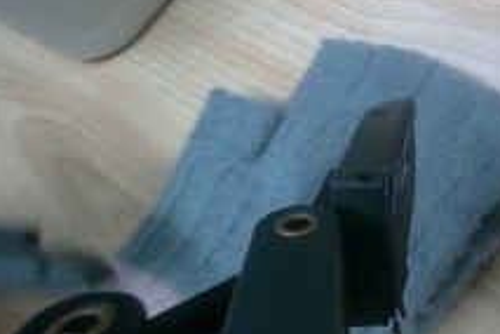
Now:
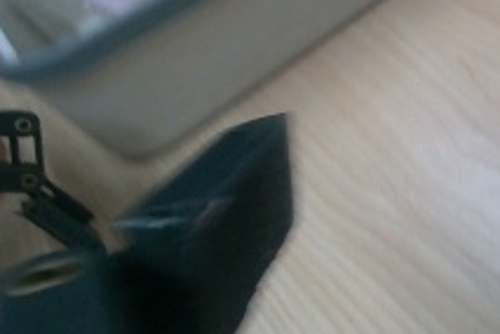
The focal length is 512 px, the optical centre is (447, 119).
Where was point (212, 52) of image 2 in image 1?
out of view
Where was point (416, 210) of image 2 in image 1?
[462, 2]
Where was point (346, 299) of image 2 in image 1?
hidden
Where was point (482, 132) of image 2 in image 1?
out of view
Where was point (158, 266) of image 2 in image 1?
on the gripper
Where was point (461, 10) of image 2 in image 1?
out of view
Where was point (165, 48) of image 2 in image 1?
out of view
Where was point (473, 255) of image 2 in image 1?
out of view
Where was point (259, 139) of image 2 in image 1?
on the gripper
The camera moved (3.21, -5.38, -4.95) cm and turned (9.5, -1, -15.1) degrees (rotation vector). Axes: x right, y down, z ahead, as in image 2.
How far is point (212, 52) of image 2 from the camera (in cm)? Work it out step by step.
Same point in image 1: out of view, so can't triangulate
Depth by eye: about 28.2 cm
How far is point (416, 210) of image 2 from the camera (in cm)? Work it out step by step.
Same point in image 1: (462, 2)
Lens distortion: small
Corrected for the turn = (462, 2) rotated by (-9.5, 1, 15.1) degrees = (489, 97)
Shift in y = 97 - 210 = -113 px
Pixels from centre = 97 - 119 = -22 px
Depth = (focal length * move down - pixels from centre * move ahead) / shift = (512 * (-5.38) - (-22) * (-4.95)) / (-113) = (-2754.56 - 108.9) / (-113) = -2863.46 / (-113) = 25.3 cm
